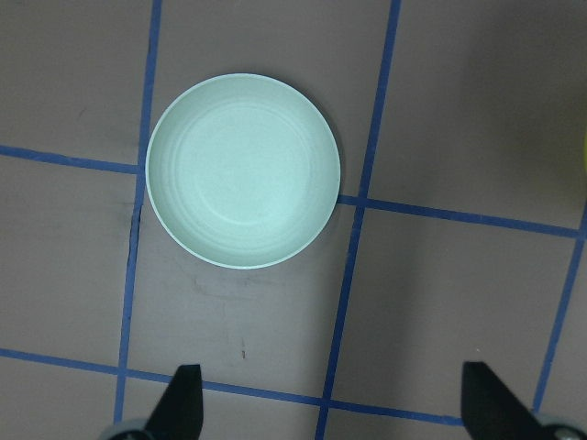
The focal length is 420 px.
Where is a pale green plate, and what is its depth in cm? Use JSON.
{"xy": [243, 164], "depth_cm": 45.7}
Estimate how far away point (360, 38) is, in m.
0.437
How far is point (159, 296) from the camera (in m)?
0.487
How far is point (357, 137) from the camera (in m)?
0.453
